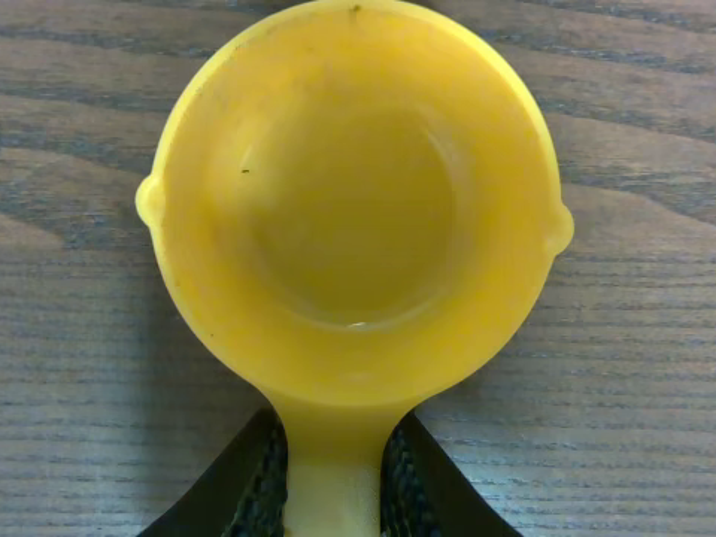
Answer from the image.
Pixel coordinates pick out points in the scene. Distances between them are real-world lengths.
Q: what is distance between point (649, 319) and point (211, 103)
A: It comes to 10.7 cm.
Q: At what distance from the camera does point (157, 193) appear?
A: It's 7.8 cm away.
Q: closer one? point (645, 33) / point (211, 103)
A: point (211, 103)
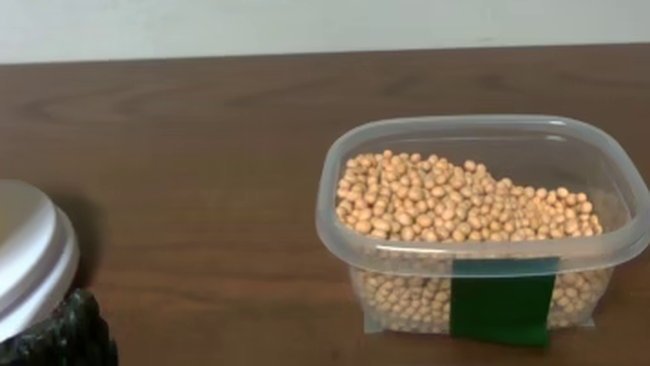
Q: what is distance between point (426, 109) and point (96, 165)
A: It comes to 26.6 cm.
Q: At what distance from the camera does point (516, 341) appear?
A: It's 28.4 cm away.
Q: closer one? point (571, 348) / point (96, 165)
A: point (571, 348)
